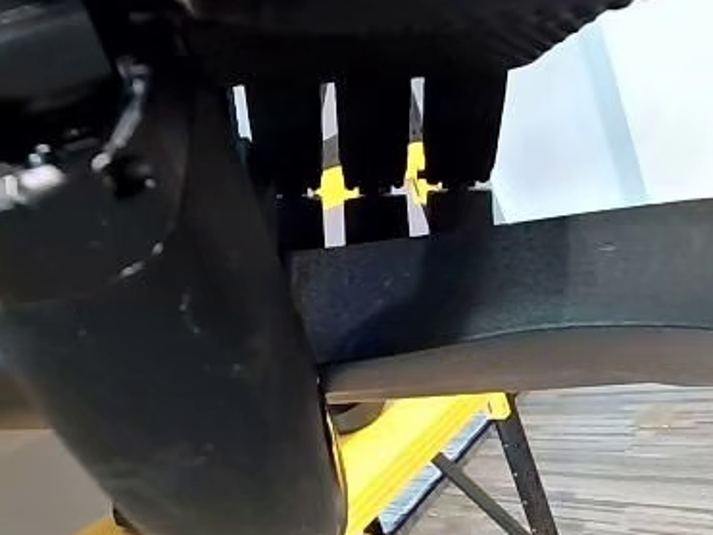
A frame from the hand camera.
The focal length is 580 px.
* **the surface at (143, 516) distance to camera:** 78mm
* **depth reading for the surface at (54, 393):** 62mm
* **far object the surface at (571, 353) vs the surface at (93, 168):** The surface at (571, 353)
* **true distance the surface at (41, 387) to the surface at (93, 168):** 29mm
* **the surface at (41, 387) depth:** 63mm
